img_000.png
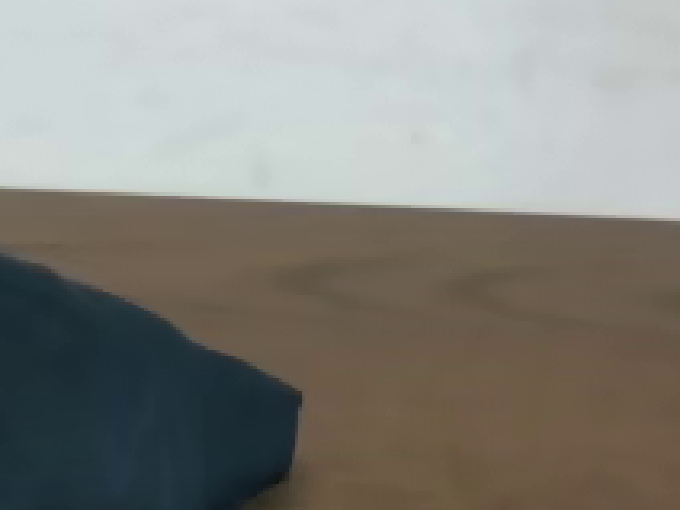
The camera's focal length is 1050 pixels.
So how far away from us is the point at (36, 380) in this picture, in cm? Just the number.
29.8
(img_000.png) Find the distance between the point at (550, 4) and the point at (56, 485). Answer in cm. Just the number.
39.9
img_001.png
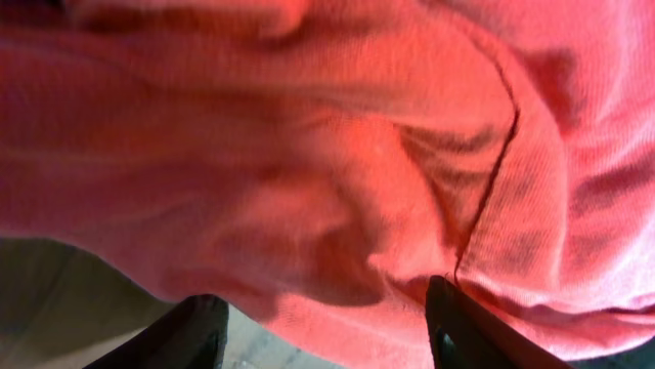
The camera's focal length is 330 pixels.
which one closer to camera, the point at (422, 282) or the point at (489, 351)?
point at (489, 351)
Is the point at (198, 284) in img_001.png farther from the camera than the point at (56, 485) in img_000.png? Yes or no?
no
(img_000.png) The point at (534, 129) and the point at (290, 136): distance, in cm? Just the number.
13.7
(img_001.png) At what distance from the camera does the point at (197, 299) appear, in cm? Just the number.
7.8
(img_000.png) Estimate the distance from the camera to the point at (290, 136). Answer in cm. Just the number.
60.2
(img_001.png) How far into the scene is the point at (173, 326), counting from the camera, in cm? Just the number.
6.6
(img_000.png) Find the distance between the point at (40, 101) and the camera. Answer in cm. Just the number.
59.8
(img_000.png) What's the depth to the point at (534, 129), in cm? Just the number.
59.5
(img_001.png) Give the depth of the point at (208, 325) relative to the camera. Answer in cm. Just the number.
8.0
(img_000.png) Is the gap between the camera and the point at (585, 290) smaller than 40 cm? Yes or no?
no
